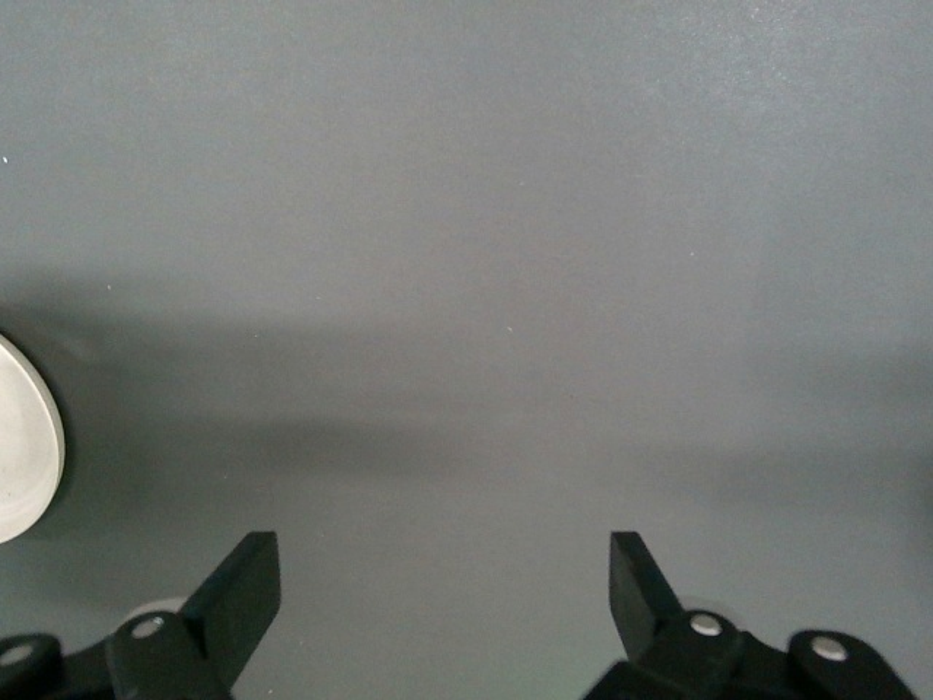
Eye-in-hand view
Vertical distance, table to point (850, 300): 0.000 m
